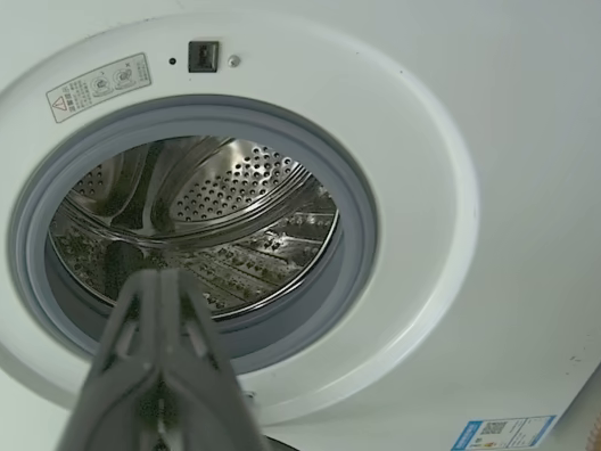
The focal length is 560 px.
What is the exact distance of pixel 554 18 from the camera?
441 mm

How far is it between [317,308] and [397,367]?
118 mm

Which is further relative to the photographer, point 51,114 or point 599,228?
point 599,228

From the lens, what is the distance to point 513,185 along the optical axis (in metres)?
0.523

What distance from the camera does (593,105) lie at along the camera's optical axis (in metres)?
0.492

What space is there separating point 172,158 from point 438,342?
0.464 meters

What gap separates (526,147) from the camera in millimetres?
502

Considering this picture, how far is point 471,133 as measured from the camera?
481 millimetres

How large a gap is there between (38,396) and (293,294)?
1.018 feet

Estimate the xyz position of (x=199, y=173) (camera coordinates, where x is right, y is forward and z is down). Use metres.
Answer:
(-0.159, 0.885, -0.083)

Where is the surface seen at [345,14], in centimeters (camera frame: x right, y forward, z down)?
(2.6, 39.8, -13.9)

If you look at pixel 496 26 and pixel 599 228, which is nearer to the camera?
pixel 496 26

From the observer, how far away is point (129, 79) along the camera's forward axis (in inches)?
16.00

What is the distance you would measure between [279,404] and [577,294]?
326mm

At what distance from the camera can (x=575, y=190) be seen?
542mm

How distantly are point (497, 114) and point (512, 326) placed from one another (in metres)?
0.255

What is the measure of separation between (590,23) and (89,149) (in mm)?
367

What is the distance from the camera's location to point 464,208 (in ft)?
1.759

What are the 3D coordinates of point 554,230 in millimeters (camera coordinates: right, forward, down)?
(216, 566, 6)

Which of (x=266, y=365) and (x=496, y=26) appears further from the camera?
(x=266, y=365)

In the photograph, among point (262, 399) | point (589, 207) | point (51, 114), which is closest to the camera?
point (51, 114)

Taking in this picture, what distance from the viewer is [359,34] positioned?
410 millimetres

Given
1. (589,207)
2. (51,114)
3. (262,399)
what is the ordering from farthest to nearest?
(262,399), (589,207), (51,114)
